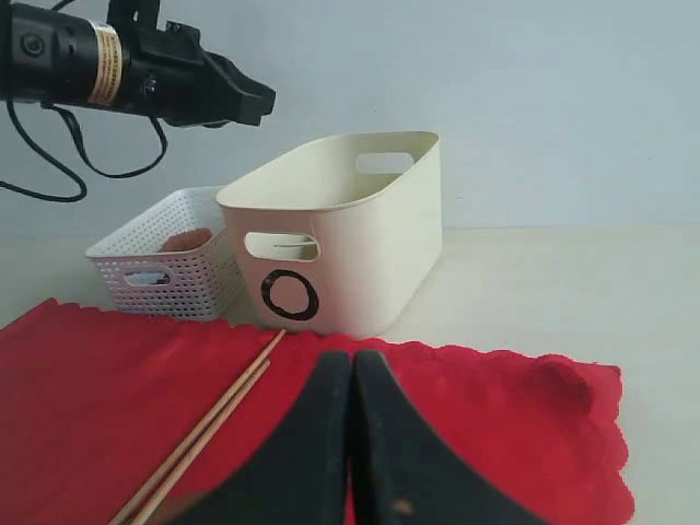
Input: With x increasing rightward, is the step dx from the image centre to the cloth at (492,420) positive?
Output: yes
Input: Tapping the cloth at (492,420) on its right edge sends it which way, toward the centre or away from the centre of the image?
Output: toward the centre
